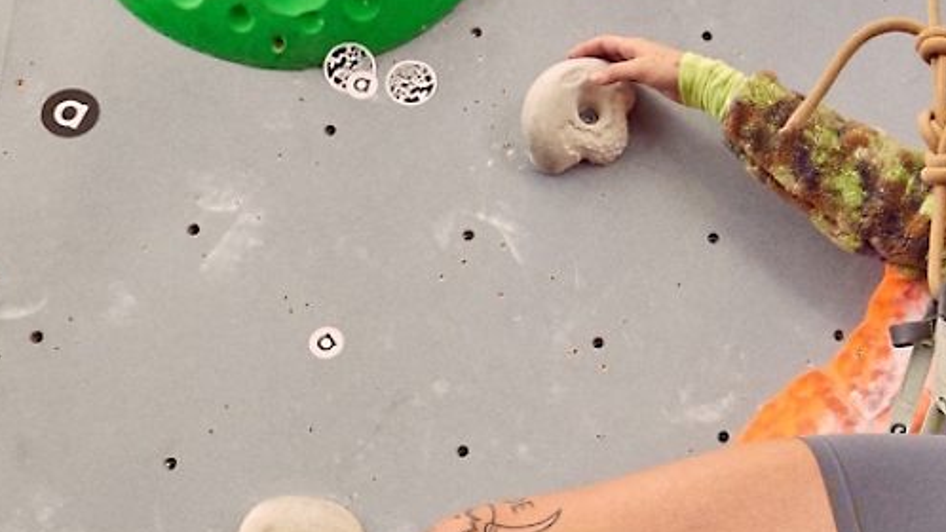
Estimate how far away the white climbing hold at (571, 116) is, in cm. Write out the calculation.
Edge pixels: (522, 106), (633, 106)
Real size ≈ 13.4 cm
Apparent size = 633 - 522 = 111 px
Focal length ≈ 1920 px
Distance = focal length · real size / apparent size = 1920 · 13.4 / 111 = 231.8 cm
